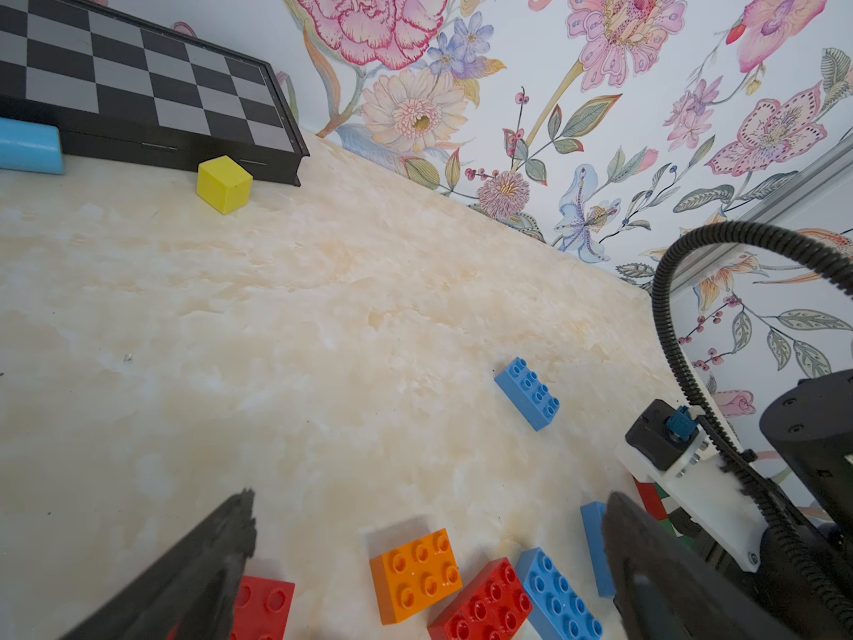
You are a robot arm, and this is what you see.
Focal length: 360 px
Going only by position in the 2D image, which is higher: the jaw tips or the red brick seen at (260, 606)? The jaw tips
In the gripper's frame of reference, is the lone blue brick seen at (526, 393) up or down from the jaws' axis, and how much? Down by 5.3 in
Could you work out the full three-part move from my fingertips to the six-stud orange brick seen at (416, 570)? Left by 0.3 in, down by 5.2 in, forward by 2.4 in
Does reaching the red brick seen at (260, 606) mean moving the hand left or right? Left
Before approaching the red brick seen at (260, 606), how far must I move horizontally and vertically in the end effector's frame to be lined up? Left by 3.1 in, down by 4.0 in
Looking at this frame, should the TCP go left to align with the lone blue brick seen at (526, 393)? No
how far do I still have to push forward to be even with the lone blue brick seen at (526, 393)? Approx. 8.5 in
